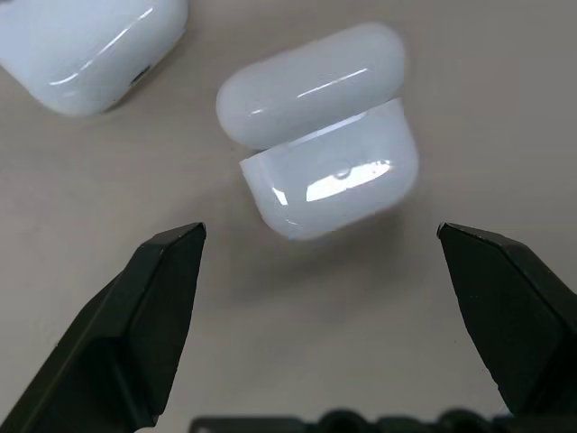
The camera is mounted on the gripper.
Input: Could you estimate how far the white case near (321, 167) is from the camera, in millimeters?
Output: About 96 mm.
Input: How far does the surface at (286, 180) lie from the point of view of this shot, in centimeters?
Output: About 9.6 cm.
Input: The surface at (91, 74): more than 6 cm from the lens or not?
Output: Yes.
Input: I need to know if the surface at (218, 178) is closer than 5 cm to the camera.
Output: No.
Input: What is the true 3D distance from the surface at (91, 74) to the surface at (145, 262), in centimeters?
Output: About 5.1 cm.
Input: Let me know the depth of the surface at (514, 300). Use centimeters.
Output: About 7.0 cm.
